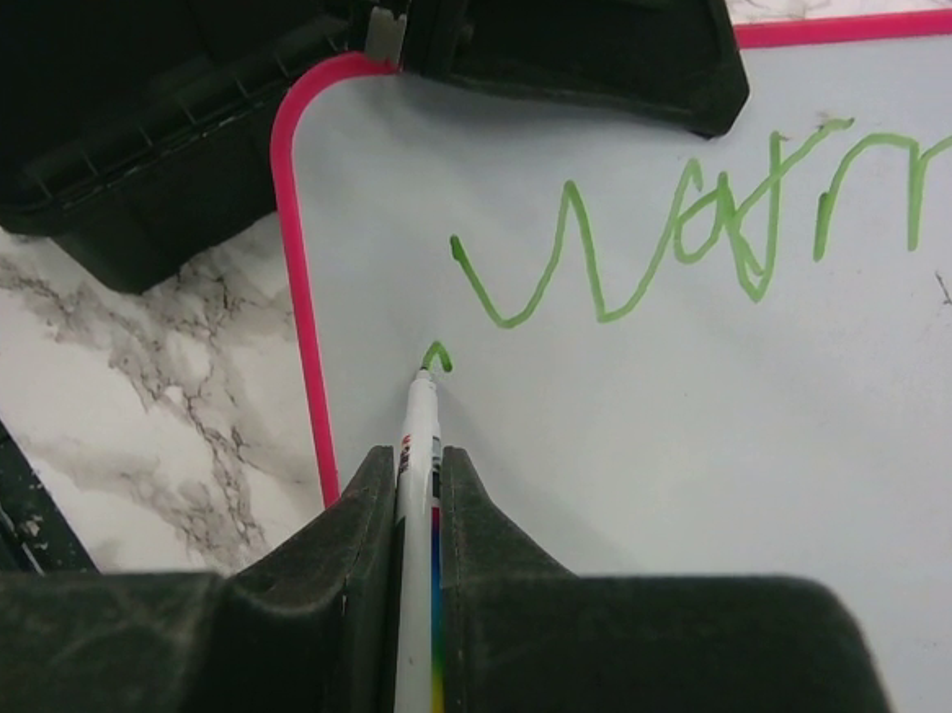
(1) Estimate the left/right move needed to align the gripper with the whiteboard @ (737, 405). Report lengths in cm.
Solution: 9.1 right
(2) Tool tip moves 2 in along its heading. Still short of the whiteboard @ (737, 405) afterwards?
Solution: nope
